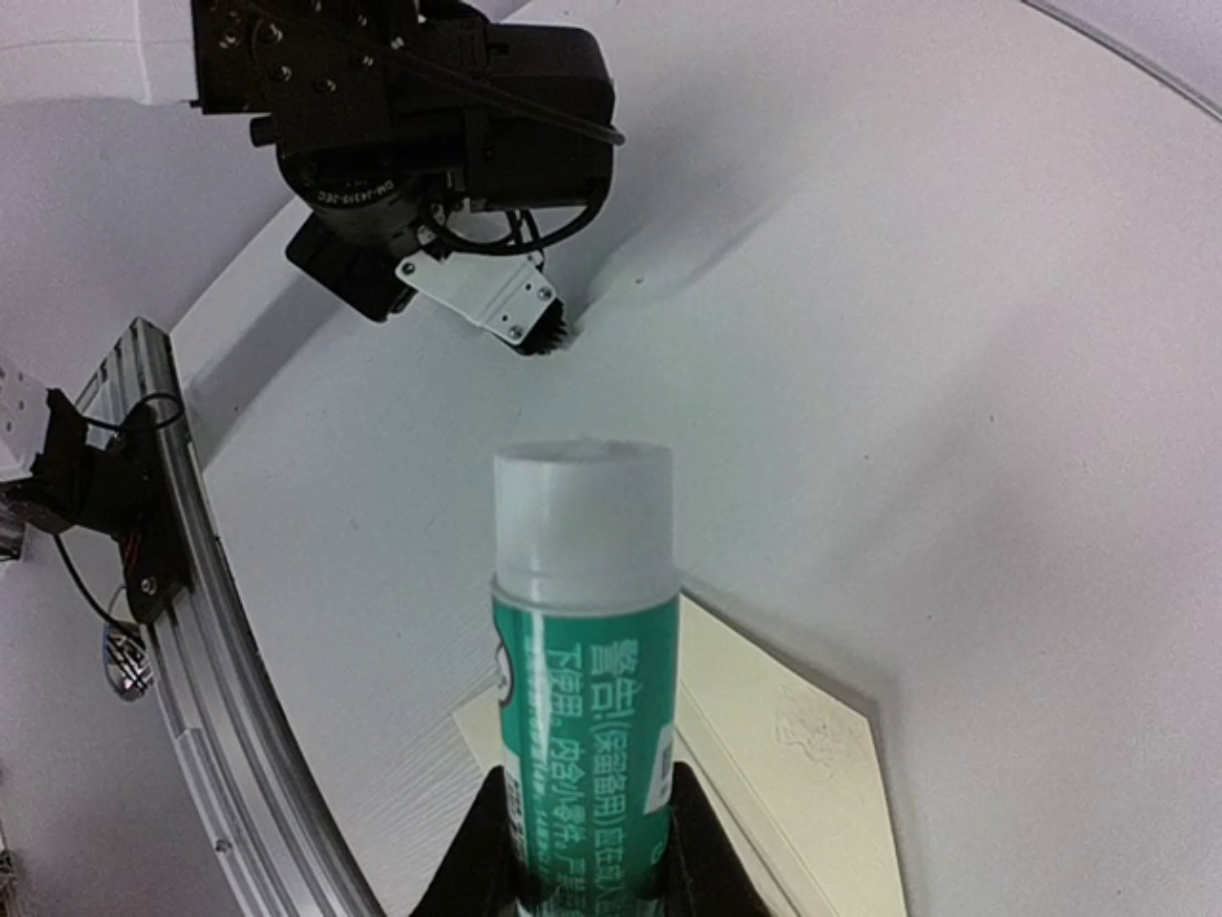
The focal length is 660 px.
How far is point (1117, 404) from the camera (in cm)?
24.7
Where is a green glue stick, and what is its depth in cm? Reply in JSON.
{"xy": [583, 631], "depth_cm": 6.2}
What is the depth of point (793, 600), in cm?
27.9
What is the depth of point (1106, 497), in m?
0.238
